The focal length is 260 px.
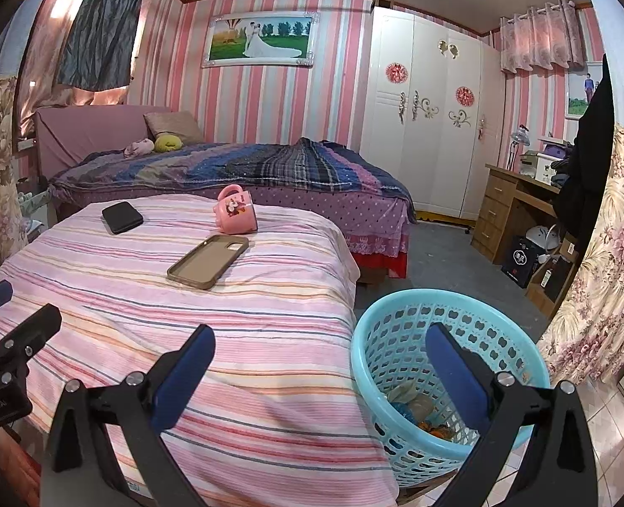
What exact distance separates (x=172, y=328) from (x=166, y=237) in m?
0.25

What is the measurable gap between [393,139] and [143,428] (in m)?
2.49

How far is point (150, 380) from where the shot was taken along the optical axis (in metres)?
0.06

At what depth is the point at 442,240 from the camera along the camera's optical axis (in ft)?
6.62

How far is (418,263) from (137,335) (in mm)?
1599

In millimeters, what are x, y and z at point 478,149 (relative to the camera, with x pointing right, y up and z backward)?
(1724, 1078, -2109)

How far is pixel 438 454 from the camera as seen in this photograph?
0.13m

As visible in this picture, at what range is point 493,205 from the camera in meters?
1.68

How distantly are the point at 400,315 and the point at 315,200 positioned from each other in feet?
2.44

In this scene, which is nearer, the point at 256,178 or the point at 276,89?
the point at 256,178

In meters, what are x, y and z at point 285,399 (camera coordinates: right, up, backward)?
(-0.022, -0.120, -0.187)

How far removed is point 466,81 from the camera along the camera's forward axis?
182.3 cm

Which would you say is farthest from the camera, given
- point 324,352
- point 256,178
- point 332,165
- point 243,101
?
point 243,101

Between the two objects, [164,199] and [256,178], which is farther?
[256,178]

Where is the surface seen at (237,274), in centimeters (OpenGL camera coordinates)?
(-10.3, -2.8, -34.6)

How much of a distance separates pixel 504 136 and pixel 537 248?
1.55 meters

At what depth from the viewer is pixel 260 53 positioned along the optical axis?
7.355 feet

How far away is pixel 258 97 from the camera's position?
2.51 m

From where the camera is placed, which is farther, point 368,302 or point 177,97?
point 177,97

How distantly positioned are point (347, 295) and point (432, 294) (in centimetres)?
12.6

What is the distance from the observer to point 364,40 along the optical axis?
216.5 cm

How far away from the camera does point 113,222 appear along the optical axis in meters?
0.44

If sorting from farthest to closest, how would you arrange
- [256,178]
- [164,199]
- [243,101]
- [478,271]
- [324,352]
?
[243,101] → [478,271] → [256,178] → [164,199] → [324,352]
